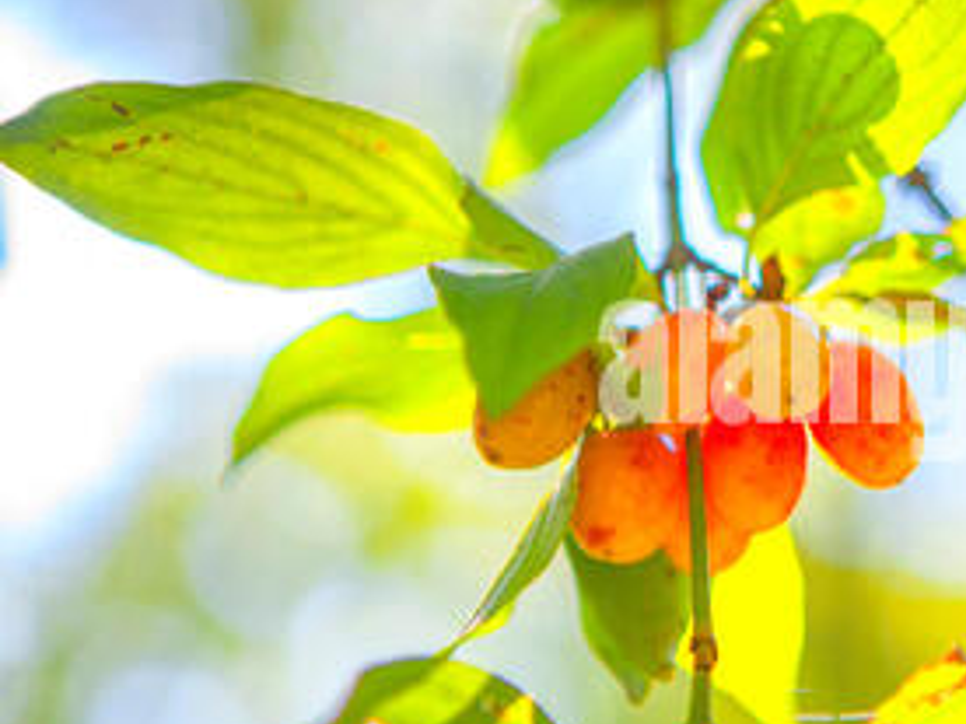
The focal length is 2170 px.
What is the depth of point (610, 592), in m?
0.239
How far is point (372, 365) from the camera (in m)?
0.231
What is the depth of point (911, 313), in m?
0.236
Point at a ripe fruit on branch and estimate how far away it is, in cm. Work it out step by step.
Position in the image: (869, 417)
Edges: (848, 344), (887, 484)
Span in pixels = sqrt((887 - 848)^2 + (484 - 344)^2) = 145 px
Physical span: about 1.5 cm
Depth = focal length * physical span / span in pixels = 2170 * 1.5 / 145 = 22.4 cm
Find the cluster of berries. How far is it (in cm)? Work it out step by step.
Position in the image: (729, 421)
Edges: (488, 459), (911, 396)
Span in pixels = sqrt((911 - 488)^2 + (459 - 396)^2) = 428 px
Physical span: about 4.4 cm
Depth = focal length * physical span / span in pixels = 2170 * 4.4 / 428 = 22.3 cm
